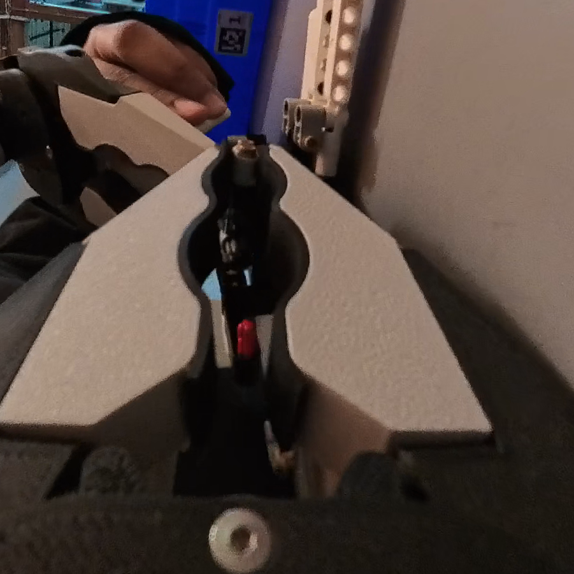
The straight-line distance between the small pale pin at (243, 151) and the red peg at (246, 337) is 5.3 centimeters.
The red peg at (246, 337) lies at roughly 15.1 centimeters from the camera.
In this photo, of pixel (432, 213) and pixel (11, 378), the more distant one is pixel (432, 213).
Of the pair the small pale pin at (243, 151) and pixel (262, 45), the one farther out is pixel (262, 45).
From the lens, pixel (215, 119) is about 21.5 centimeters away.
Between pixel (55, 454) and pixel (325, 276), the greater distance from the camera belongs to pixel (325, 276).
